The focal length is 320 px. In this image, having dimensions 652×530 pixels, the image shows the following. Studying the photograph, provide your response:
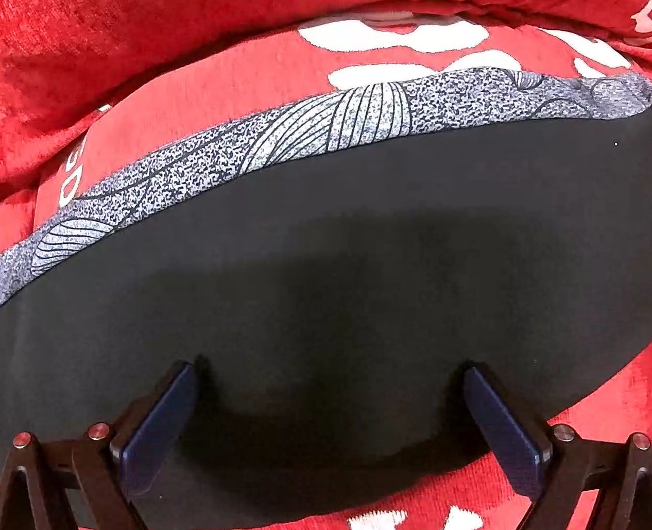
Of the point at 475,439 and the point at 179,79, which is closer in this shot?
the point at 475,439

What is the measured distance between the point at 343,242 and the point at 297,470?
0.314 ft

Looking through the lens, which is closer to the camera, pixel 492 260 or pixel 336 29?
pixel 492 260

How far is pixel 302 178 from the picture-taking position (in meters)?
0.136

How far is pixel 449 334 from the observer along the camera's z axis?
11.5 centimetres

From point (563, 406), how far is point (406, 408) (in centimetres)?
7.4

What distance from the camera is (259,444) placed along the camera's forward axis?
11.2 cm

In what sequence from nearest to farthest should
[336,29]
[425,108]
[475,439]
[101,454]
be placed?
[101,454], [475,439], [425,108], [336,29]

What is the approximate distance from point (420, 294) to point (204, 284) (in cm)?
9.0

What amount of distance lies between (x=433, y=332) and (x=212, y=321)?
0.295 ft

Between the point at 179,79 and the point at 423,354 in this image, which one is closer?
the point at 423,354

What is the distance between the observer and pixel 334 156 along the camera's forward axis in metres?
0.137

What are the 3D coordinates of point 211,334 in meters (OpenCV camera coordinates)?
(-0.048, 0.029, 0.125)

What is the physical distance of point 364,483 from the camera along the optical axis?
107 millimetres

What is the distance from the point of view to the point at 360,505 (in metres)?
0.108

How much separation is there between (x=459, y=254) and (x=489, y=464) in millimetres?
94

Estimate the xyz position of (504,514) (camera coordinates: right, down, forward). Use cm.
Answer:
(8.8, 12.2, 10.1)

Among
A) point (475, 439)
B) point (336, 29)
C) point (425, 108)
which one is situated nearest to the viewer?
point (475, 439)

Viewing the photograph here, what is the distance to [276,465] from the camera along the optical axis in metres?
0.110

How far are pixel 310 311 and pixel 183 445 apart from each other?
0.277 ft

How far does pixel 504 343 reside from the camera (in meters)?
0.111

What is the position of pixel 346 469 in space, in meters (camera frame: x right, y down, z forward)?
(0.008, 0.082, 0.108)

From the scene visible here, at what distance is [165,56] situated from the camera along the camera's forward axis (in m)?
0.160
